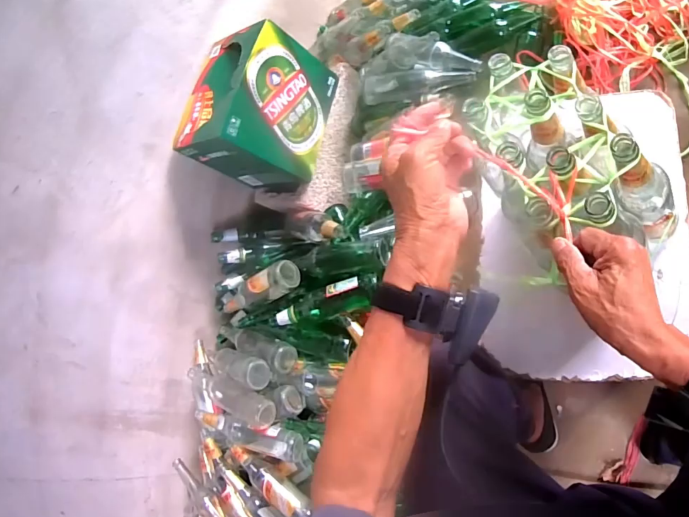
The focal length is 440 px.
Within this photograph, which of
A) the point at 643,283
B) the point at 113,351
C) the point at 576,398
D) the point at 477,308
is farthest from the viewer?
the point at 113,351

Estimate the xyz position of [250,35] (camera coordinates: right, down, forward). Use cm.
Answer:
(-23.6, -46.6, 85.1)

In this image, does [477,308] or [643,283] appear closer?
[643,283]

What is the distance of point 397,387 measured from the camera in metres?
0.339

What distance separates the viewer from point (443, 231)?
346 mm

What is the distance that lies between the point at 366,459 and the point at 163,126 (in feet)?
2.914

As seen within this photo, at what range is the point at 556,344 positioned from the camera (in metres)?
0.567

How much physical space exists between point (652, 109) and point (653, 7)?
0.453 metres

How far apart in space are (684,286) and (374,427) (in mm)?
465

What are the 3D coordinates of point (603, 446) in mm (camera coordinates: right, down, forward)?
(463, 368, 665)

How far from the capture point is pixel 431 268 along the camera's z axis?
34.7 centimetres

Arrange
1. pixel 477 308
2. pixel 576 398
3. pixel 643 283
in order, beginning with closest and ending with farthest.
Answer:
pixel 643 283 → pixel 477 308 → pixel 576 398

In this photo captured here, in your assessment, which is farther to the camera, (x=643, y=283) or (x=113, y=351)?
(x=113, y=351)

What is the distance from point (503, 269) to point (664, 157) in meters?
0.301

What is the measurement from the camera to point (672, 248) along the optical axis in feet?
1.564

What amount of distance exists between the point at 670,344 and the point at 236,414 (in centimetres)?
83.5

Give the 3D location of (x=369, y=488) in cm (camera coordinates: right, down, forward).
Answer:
(0.8, 18.0, 31.4)

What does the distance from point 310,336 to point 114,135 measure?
0.641 meters

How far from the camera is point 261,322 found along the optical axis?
96.3 cm

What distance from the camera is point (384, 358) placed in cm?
34.0

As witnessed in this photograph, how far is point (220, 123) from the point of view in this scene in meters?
0.819

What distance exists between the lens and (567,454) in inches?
27.93
